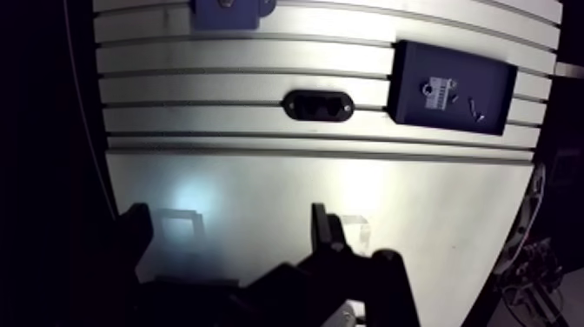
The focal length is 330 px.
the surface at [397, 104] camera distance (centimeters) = 46.1
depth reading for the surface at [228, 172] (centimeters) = 52.4
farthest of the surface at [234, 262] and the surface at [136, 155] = surface at [234, 262]
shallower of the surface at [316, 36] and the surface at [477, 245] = surface at [316, 36]
